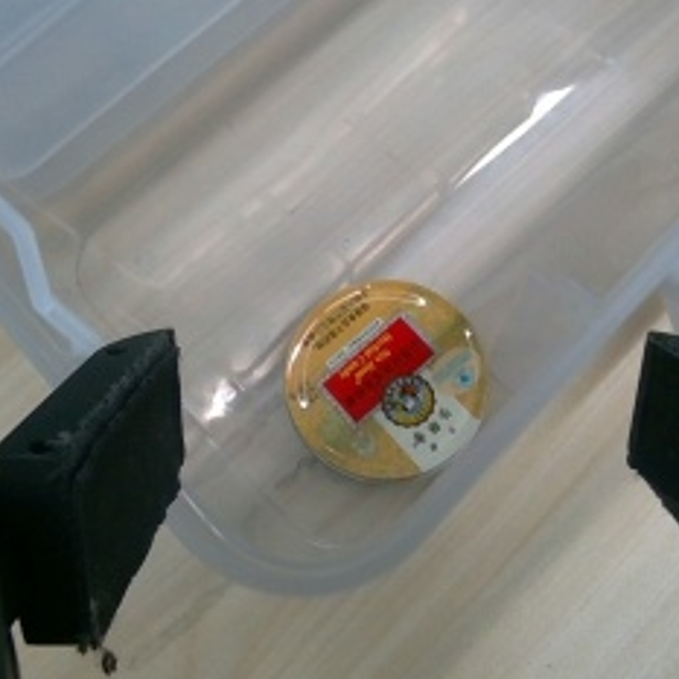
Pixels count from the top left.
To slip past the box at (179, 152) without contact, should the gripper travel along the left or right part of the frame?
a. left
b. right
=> b.
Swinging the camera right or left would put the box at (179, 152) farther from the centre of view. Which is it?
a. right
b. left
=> a.
